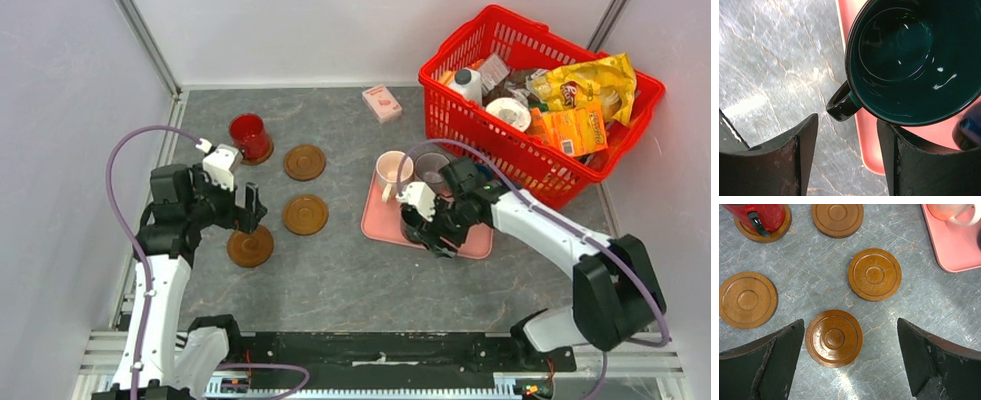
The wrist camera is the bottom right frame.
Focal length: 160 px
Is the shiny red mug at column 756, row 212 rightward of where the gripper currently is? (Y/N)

N

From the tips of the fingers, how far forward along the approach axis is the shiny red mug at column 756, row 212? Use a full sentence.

The forward distance from the fingertips along the approach axis to the shiny red mug at column 756, row 212 is 18.1 cm.

